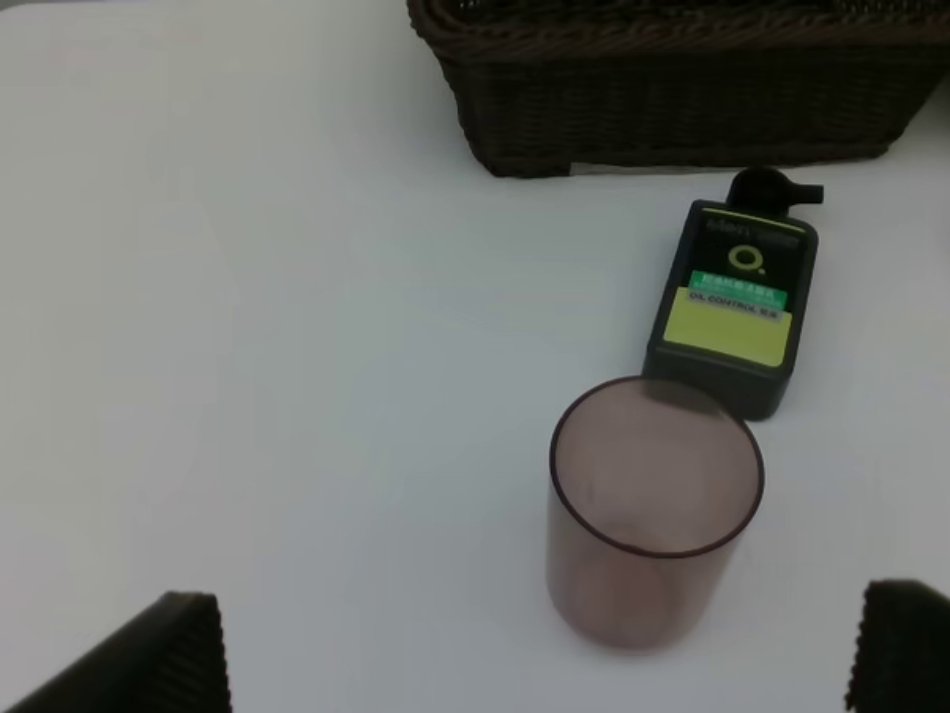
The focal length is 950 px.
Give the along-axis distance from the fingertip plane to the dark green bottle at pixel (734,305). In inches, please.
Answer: 12.2 inches
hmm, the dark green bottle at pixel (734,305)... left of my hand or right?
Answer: right
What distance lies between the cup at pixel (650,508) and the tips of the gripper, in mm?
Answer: 262 millimeters
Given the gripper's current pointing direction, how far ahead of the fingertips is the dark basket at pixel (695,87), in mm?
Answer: 402 millimeters
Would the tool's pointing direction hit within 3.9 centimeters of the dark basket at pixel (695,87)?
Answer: nope
